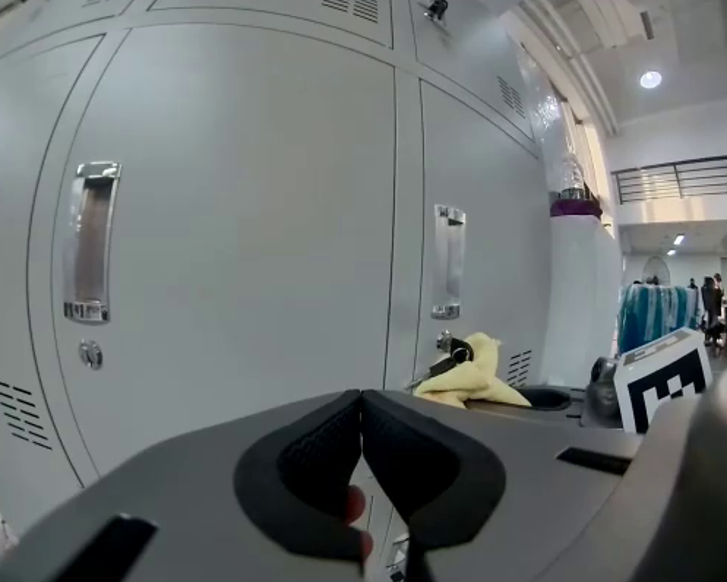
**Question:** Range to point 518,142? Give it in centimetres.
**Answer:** Depth: 25.9cm.

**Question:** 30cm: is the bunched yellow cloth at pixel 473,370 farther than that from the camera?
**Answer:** no

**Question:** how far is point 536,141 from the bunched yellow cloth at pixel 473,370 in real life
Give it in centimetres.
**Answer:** Approximately 41.3cm.

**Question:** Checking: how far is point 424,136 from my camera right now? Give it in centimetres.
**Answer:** Depth: 18.2cm.

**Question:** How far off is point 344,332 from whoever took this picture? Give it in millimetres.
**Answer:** Maybe 164mm.

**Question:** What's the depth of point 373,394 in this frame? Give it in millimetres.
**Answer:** The camera is 102mm from point 373,394.

